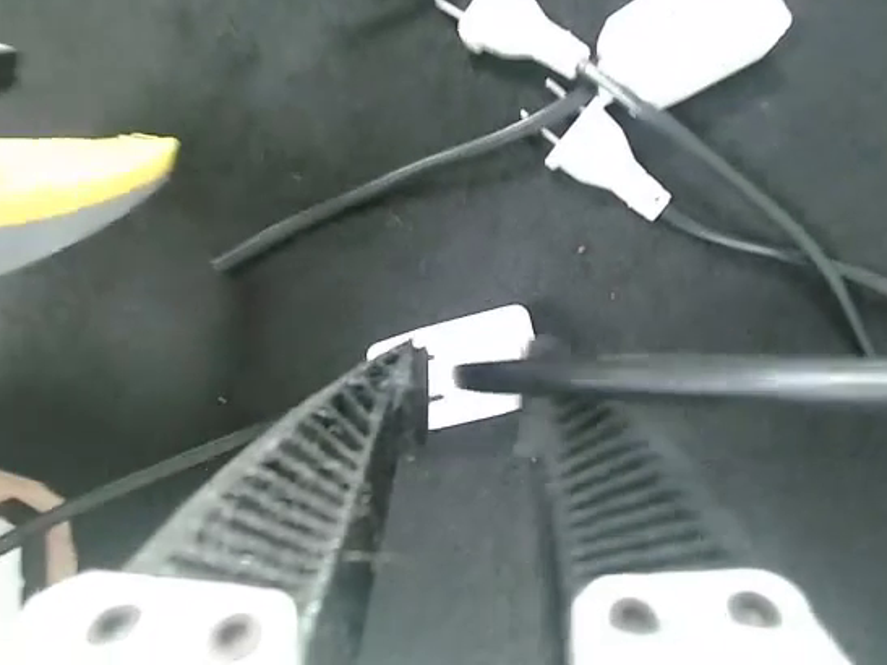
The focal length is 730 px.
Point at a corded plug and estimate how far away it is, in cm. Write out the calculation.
Location: (501, 23)
Edges: (489, 53), (537, 5)
Apparent size = √((537 - 489)² + (53 - 5)²) = 68 px
Physical size ≈ 2.0 cm
Depth = focal length × physical size / apparent size = 730 × 2.0 / 68 = 21.5 cm
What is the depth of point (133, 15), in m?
0.248
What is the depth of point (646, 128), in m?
0.233
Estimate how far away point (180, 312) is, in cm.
24.0
